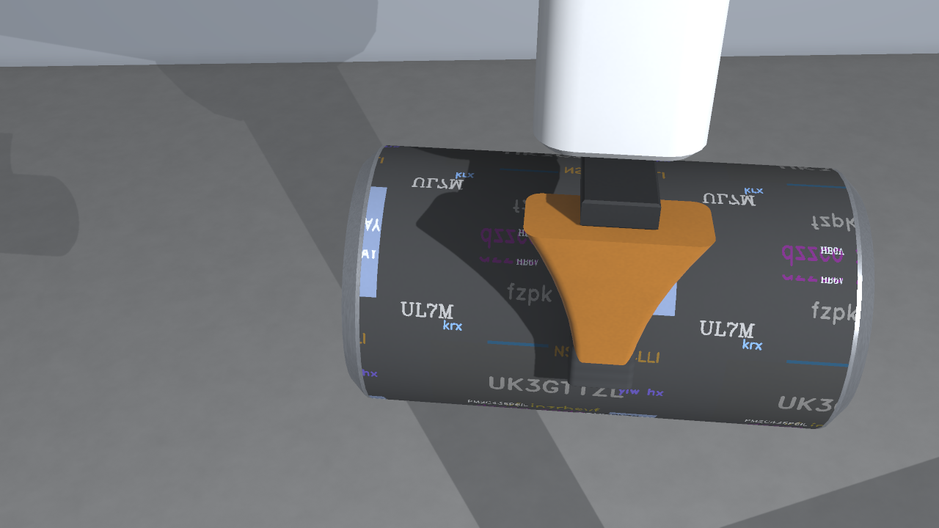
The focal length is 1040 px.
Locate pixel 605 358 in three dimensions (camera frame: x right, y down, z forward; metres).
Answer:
(0.030, 0.021, 0.226)

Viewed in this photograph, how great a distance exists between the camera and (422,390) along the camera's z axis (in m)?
0.254

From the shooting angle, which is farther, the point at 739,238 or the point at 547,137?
the point at 739,238

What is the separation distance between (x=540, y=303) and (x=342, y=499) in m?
1.537

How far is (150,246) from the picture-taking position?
237.7 centimetres

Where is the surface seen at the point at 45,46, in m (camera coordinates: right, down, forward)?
(-1.326, -0.681, 3.245)

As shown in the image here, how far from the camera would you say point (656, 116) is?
0.204m

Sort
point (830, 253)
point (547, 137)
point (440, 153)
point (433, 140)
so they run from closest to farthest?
point (547, 137) < point (830, 253) < point (440, 153) < point (433, 140)

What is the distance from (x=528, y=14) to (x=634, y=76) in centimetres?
294.6

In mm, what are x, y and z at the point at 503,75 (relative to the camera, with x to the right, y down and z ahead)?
(100, -553, 3048)

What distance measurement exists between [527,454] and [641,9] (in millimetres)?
1626

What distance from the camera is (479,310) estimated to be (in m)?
0.238

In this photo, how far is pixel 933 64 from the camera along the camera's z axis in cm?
296.5

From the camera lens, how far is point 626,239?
7.83 inches

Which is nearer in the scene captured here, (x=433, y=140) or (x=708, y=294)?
(x=708, y=294)

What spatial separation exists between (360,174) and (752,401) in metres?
0.108

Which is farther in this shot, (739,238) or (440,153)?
(440,153)

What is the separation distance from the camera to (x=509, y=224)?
24.0 centimetres

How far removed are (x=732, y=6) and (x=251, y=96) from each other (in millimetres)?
1417

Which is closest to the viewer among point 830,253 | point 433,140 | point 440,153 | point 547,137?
point 547,137

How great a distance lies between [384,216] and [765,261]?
0.287 ft

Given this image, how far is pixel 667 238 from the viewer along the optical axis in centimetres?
19.9

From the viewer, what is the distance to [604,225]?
201 mm
